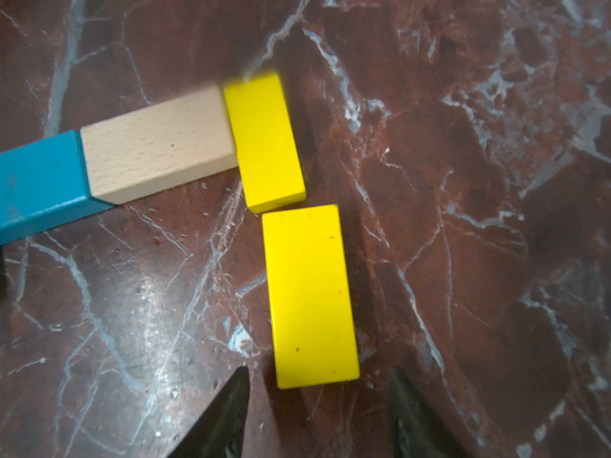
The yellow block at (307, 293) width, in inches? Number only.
1.2

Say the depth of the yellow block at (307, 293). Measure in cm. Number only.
9.6

